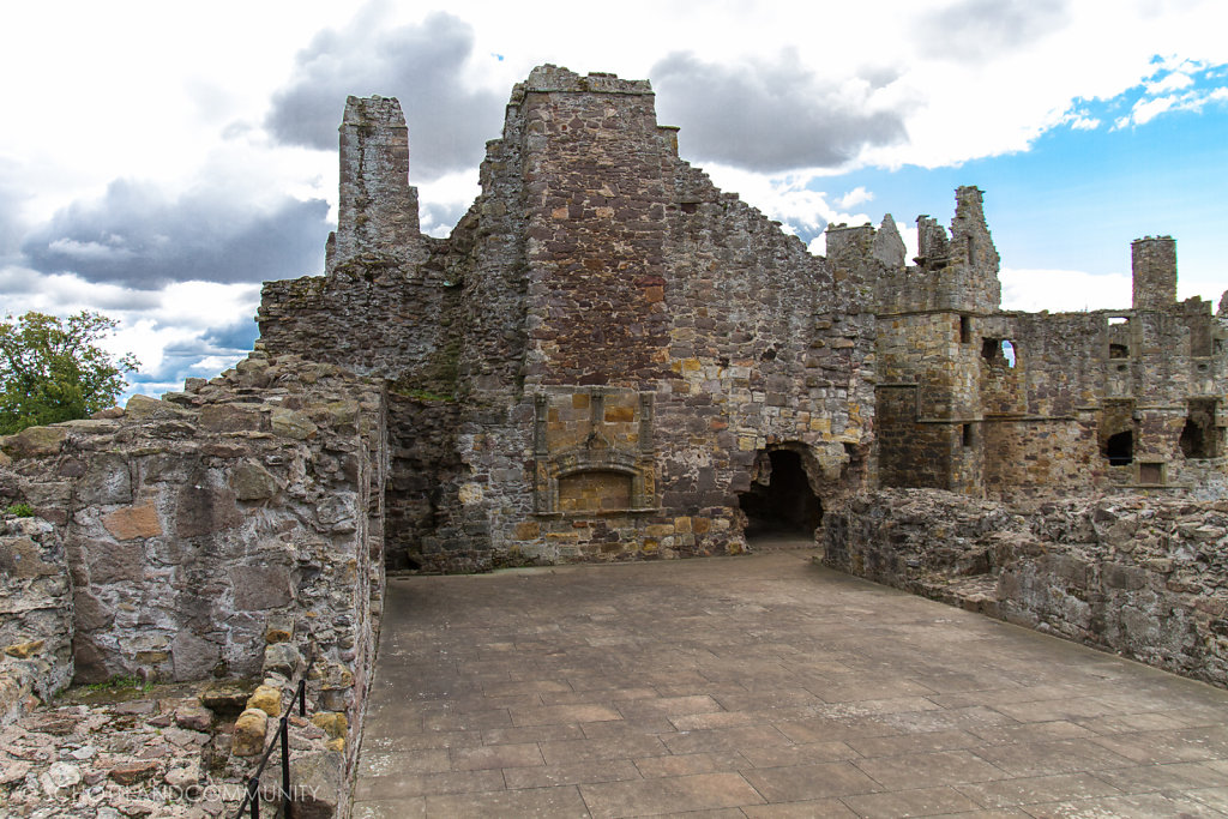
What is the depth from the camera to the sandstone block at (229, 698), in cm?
446.5
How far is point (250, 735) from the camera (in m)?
3.995
